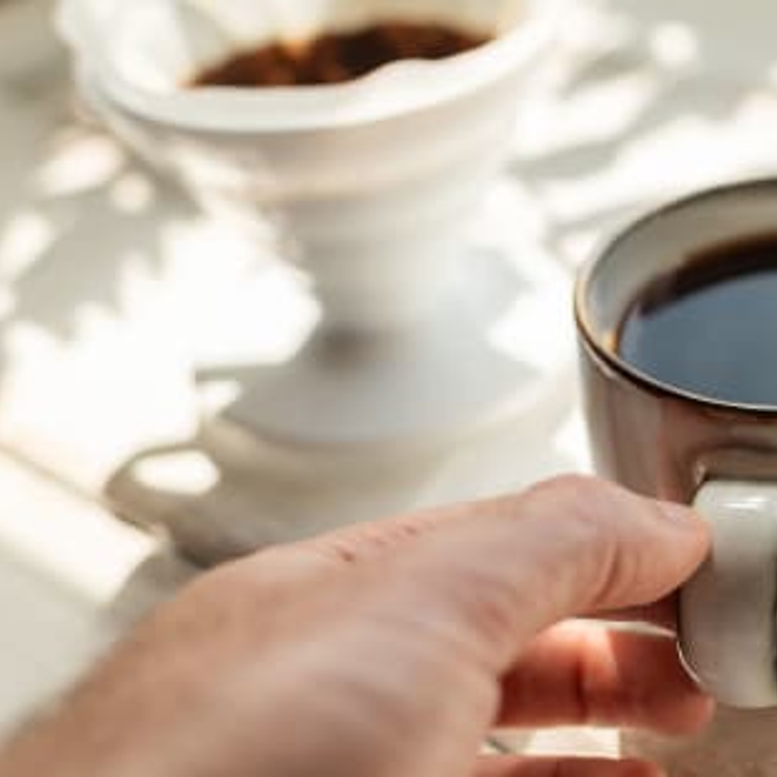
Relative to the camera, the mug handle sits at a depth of 433mm.
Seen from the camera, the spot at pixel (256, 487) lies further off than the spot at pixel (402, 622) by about 162mm.
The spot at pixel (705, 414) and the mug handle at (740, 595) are 34mm apart.
